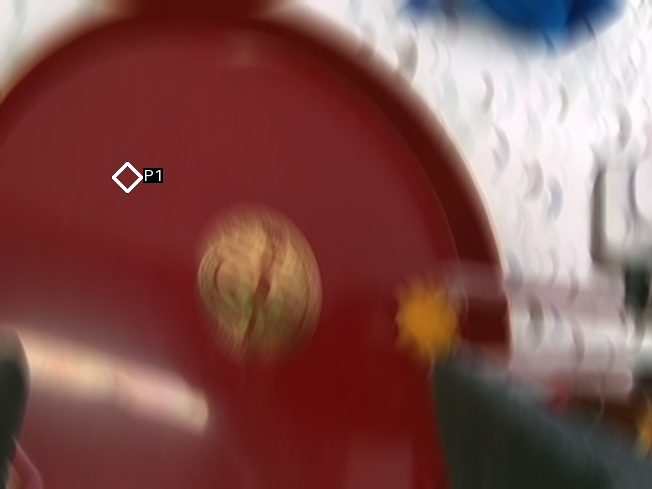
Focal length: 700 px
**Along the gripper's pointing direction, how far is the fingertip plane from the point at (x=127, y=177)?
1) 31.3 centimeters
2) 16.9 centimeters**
2

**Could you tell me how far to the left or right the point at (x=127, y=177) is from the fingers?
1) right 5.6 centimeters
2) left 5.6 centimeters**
2

